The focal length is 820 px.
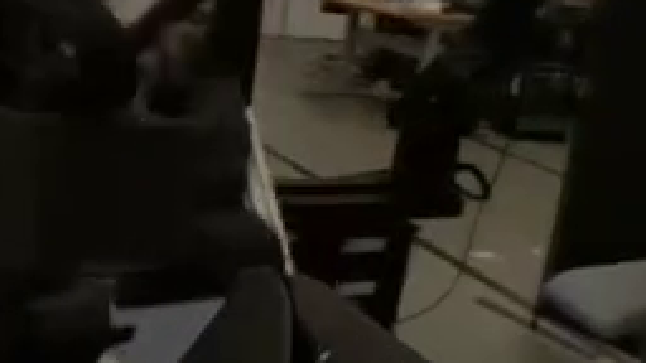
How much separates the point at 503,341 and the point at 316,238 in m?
1.950

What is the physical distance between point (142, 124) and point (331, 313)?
0.096m

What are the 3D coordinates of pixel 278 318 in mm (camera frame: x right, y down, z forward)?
(-5, 15, 90)

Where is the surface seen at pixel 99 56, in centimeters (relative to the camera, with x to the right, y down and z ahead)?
(-5.0, -2.8, 17.9)

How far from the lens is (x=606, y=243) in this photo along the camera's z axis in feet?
7.994

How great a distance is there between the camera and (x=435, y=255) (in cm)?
321.9

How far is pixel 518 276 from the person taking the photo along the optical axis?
3144mm

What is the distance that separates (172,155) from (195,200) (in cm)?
1.3

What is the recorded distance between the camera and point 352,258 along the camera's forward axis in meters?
0.804

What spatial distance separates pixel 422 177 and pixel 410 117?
63 millimetres

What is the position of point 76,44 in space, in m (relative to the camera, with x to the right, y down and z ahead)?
(-0.056, -0.031, 0.180)

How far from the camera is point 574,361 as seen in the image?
2.543m

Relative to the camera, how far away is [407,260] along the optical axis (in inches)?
33.60

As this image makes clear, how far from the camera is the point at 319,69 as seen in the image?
16.643 feet

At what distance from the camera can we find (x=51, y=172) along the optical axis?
0.168 m

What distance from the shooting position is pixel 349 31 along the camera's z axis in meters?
5.230
